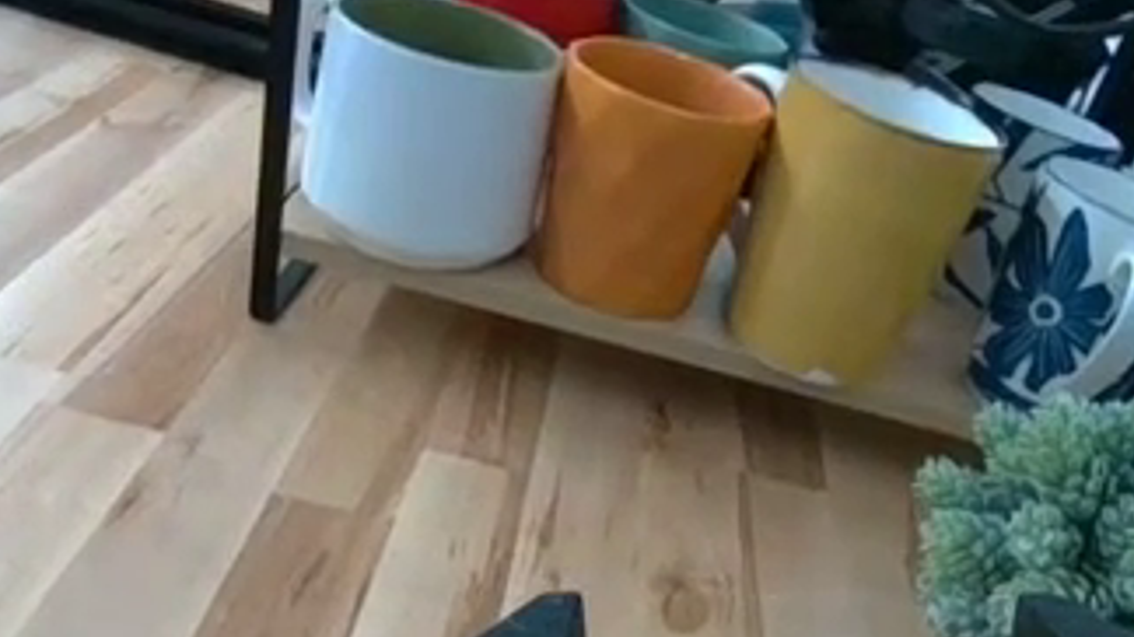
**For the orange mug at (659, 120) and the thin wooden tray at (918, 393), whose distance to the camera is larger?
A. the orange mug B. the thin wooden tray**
B.

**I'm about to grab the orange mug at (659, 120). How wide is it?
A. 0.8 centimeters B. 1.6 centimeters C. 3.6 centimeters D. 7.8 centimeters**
D.

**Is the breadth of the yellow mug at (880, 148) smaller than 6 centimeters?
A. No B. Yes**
A.

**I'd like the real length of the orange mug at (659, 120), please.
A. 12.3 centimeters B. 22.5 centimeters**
A.

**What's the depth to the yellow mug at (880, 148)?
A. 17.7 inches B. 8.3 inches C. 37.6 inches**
A.

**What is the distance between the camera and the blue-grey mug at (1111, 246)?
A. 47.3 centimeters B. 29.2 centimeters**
A.

